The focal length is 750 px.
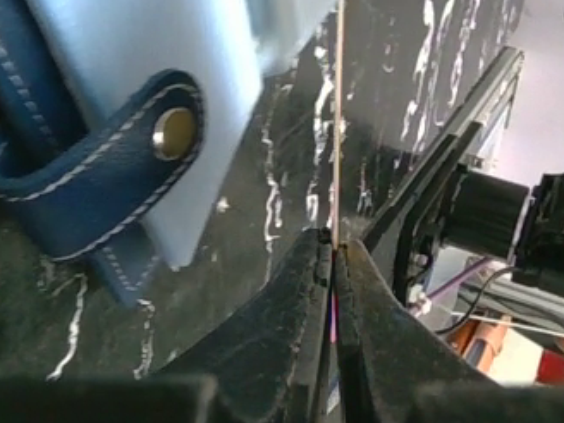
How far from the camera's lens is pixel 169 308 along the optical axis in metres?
0.216

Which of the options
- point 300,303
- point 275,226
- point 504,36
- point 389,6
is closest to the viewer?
point 300,303

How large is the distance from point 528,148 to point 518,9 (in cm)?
19.2

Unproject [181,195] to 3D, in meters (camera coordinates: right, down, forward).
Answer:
(-0.022, -0.004, 0.170)

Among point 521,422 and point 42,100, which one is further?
point 42,100

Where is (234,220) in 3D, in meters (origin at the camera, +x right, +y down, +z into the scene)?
(-0.014, 0.003, 0.240)

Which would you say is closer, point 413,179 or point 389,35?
point 389,35

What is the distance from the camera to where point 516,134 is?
83.3cm

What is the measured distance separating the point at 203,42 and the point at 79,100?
0.043 m

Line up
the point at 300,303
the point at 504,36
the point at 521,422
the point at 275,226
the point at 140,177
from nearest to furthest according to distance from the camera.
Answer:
the point at 521,422 → the point at 300,303 → the point at 140,177 → the point at 275,226 → the point at 504,36

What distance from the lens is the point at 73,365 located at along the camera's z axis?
0.592 ft

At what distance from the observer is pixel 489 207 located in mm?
554

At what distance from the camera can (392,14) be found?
326 mm

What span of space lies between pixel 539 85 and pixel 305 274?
0.743 metres

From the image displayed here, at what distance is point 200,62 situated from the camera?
164mm

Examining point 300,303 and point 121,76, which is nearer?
point 300,303

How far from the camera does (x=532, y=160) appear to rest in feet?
2.753

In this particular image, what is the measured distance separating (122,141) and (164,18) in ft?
0.110

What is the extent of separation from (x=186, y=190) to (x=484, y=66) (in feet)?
1.590

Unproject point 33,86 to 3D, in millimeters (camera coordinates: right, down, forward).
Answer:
(-39, -20, 121)

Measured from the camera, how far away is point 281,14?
7.71 inches

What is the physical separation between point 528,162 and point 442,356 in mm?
807

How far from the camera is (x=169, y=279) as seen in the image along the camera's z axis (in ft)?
0.691
